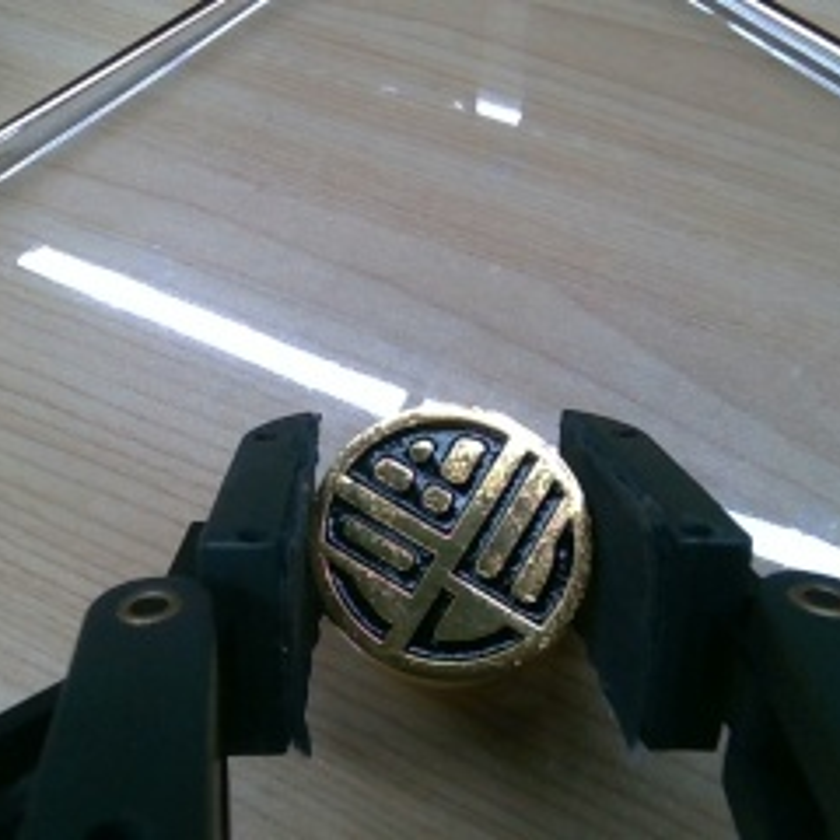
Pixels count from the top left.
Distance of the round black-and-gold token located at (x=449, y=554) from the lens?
0.085 m.
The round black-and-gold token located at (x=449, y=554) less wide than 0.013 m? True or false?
False.
